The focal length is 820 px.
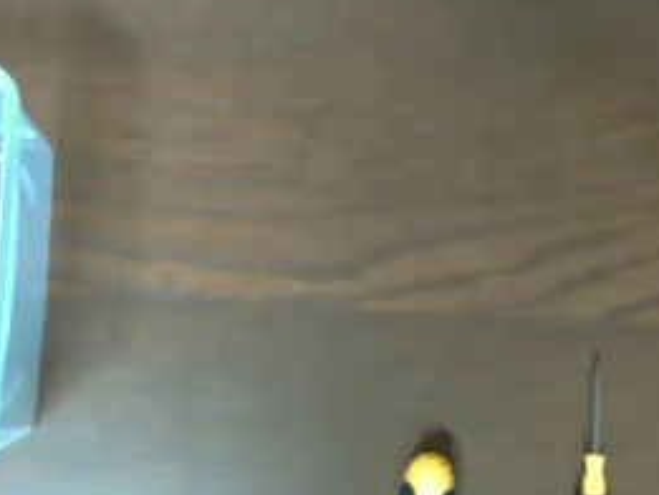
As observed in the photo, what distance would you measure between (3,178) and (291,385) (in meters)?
0.18

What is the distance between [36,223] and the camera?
443mm

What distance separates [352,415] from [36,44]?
0.913 feet

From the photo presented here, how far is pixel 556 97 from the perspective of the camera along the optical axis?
1.579ft

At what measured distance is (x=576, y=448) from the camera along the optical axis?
45.0cm

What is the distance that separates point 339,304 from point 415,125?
0.11 m

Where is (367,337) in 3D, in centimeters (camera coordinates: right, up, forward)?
(2.2, -4.9, 45.7)

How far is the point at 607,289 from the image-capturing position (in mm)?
465

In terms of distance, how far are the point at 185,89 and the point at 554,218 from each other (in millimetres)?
226

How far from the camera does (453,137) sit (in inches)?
18.73

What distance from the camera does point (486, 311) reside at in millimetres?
461

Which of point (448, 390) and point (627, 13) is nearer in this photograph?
point (448, 390)

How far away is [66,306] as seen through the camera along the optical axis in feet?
1.49

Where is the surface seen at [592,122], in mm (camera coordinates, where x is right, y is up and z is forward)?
(157, 75, 480)

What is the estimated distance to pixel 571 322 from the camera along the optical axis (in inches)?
18.16

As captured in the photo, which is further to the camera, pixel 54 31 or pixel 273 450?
pixel 54 31

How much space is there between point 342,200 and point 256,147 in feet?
0.19

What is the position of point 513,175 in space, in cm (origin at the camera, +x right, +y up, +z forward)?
(10.8, 4.2, 47.4)

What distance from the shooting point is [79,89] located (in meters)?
0.47

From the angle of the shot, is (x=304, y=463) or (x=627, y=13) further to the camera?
(x=627, y=13)

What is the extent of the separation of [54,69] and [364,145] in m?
0.18
